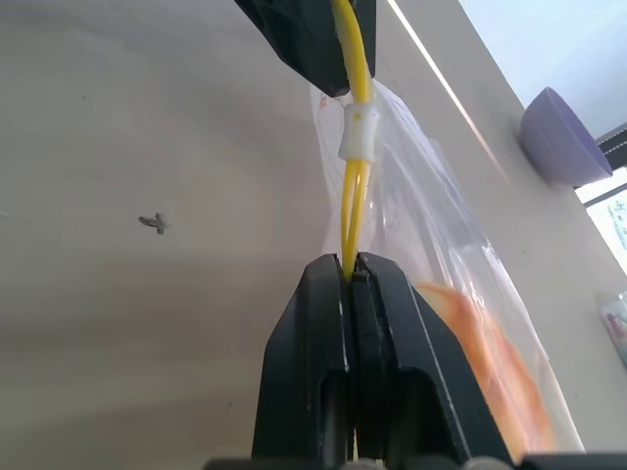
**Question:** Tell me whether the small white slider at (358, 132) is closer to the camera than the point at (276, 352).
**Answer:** no

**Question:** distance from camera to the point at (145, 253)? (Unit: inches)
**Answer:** 4.7 in

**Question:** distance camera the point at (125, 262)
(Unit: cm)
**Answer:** 11.4 cm

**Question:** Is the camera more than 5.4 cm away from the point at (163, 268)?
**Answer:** yes

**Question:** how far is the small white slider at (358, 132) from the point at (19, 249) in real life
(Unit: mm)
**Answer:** 91 mm

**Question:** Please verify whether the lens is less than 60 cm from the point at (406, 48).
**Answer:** yes

